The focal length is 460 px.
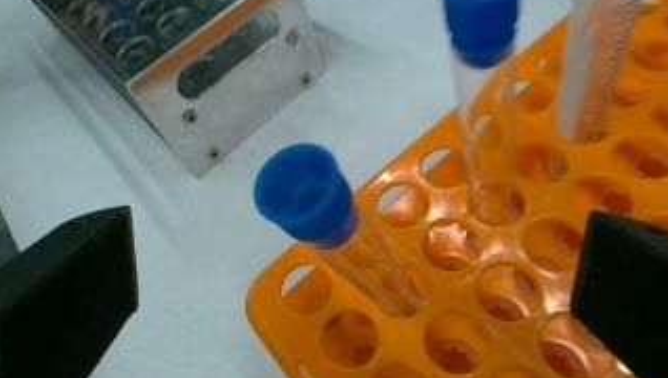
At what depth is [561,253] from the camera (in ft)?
0.486

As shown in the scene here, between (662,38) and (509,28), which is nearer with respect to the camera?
(509,28)

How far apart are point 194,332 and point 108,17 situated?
16.8cm

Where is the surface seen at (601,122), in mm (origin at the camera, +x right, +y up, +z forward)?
(90, 22, 158)

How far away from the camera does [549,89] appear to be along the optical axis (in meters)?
0.180

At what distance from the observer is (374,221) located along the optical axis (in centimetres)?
16.3

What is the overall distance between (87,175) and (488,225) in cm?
24.1

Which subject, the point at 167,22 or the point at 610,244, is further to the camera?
the point at 167,22

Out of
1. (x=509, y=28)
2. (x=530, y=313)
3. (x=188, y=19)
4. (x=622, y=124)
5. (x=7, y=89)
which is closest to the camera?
(x=509, y=28)

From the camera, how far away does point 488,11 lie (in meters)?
0.093

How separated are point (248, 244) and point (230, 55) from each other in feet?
0.327

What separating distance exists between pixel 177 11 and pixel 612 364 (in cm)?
22.4

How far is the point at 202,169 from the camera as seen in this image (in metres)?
0.255

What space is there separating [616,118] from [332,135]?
13.4cm

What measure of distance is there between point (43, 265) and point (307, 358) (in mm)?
92

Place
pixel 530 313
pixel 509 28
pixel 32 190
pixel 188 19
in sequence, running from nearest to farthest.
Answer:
pixel 509 28
pixel 530 313
pixel 188 19
pixel 32 190

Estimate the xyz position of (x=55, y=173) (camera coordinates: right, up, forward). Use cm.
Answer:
(-18.0, 1.0, 28.4)

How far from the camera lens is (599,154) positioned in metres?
0.160

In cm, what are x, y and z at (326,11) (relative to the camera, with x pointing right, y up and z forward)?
(-0.6, 12.4, 31.7)

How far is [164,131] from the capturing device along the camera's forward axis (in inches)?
8.87

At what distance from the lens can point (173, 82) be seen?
21.2 cm

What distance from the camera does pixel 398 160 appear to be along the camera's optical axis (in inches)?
6.90
